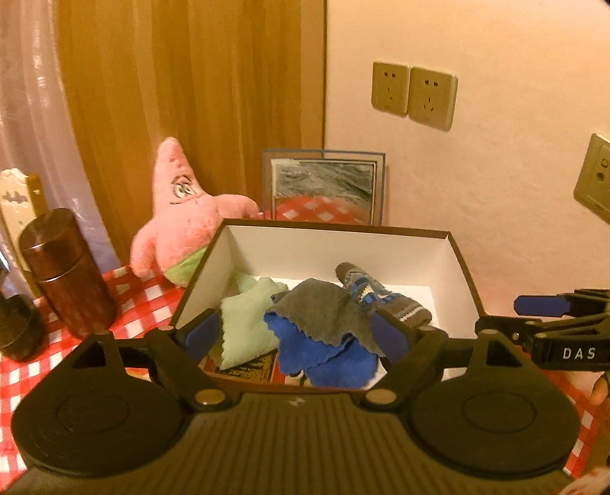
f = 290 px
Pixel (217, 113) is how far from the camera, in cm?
47.1

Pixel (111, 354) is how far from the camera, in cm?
6.7

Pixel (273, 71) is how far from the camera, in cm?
48.3

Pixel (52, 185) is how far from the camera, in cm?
62.5

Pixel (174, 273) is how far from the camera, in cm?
41.8

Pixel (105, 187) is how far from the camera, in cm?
41.4

